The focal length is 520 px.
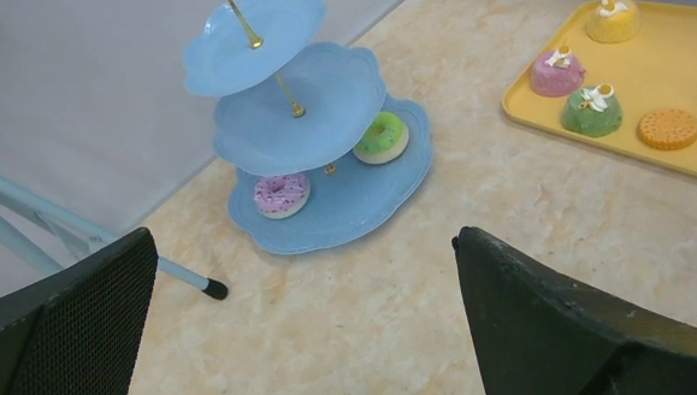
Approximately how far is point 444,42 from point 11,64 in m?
0.553

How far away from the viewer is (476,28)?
72.8 cm

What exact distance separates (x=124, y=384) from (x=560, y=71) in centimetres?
57.0

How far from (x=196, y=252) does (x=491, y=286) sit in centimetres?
56.2

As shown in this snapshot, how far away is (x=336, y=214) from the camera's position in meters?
0.592

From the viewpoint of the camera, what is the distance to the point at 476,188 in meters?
0.561

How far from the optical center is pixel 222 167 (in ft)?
2.377

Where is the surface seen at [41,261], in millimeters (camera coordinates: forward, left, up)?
(514, 317, -67)

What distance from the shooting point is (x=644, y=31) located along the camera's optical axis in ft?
2.015

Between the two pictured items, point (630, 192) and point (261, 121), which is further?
point (261, 121)

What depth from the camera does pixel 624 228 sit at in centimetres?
48.1

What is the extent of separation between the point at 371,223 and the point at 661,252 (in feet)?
0.852

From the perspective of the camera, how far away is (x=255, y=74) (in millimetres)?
460

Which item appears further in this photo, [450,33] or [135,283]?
[450,33]

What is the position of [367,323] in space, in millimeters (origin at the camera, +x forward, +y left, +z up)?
(505, -17, -119)

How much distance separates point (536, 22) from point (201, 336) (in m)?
0.572

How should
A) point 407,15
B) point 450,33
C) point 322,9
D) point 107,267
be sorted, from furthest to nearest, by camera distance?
point 407,15, point 450,33, point 322,9, point 107,267

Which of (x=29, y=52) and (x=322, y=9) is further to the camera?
(x=29, y=52)

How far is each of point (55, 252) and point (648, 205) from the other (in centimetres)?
67.1

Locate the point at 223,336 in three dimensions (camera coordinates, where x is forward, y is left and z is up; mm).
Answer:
(549, 134, -147)

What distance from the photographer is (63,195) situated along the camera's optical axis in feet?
2.169

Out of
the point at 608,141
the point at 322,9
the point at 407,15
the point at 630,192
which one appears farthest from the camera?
the point at 407,15

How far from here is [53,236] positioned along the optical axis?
2.071ft
